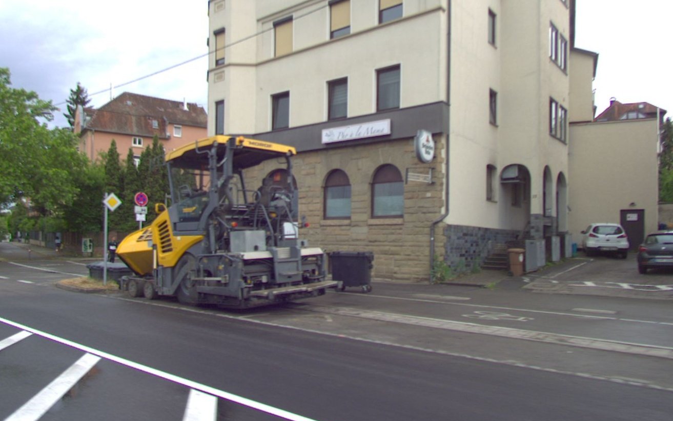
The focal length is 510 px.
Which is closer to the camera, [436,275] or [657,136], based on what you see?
[436,275]

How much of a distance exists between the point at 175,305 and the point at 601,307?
32.6 feet

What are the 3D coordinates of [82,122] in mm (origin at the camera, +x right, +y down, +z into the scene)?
(-28340, -9493, 55688)

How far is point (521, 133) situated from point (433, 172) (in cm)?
619

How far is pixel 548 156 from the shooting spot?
73.4 ft

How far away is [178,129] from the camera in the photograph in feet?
189

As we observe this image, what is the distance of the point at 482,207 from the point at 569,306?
8894mm

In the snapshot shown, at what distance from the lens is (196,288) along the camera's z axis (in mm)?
11377

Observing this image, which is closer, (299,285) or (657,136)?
(299,285)

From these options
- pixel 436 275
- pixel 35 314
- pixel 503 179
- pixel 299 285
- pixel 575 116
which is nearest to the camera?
pixel 35 314

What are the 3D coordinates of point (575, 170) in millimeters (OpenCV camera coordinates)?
(13000, -2090, 28976)

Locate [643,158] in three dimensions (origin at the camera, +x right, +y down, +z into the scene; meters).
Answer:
(15.87, -2.58, 27.72)

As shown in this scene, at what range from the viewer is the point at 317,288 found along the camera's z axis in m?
11.2

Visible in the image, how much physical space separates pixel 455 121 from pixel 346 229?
5.51 meters

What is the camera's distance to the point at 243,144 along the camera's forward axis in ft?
39.0

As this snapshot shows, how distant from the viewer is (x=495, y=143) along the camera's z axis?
2180cm

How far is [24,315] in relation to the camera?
9.93 m

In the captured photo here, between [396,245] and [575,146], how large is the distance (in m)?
16.0

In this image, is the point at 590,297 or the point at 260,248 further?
the point at 590,297

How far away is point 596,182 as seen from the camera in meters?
28.5

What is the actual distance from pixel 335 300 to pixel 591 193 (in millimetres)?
20931

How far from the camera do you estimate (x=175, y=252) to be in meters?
12.2

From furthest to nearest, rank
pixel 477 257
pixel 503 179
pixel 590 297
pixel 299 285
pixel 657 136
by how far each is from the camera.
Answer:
1. pixel 657 136
2. pixel 503 179
3. pixel 477 257
4. pixel 590 297
5. pixel 299 285
